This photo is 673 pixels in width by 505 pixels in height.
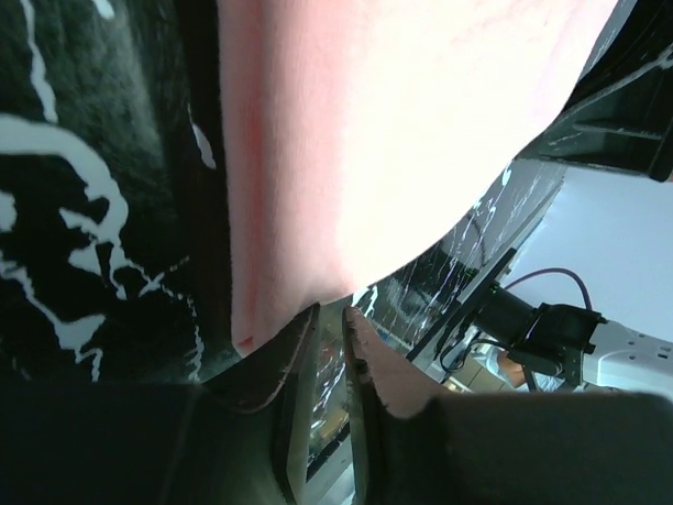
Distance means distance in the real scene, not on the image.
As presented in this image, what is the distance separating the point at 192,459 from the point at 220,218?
2.18 inches

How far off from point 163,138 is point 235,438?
46 mm

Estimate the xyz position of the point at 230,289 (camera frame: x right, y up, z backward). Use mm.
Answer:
(-26, -9, -106)

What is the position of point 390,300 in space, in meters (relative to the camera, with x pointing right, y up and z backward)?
(0.030, -0.027, -0.238)

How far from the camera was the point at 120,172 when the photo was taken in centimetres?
6.5

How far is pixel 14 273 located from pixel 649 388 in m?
0.551

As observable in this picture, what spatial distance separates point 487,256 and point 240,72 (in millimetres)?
440

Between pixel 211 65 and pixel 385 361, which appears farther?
pixel 385 361

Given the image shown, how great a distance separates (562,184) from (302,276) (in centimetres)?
73.5

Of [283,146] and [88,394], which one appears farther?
[283,146]

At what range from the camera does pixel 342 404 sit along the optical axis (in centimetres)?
28.4

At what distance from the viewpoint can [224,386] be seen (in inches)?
3.00

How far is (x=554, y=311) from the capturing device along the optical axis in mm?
529

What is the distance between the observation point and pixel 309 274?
12.0 centimetres

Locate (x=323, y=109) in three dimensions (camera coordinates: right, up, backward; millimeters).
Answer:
(-2, 27, -80)

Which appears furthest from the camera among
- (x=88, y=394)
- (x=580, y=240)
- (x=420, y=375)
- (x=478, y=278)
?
(x=580, y=240)

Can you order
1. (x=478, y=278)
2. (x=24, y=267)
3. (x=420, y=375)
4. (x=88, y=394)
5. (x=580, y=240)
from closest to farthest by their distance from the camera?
1. (x=88, y=394)
2. (x=24, y=267)
3. (x=420, y=375)
4. (x=478, y=278)
5. (x=580, y=240)

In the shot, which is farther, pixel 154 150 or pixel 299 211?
pixel 299 211

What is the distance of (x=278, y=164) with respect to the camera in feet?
0.272

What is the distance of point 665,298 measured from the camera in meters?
0.723

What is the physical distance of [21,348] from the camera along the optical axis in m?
0.068

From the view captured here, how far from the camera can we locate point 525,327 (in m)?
0.529

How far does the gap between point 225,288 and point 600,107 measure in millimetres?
242
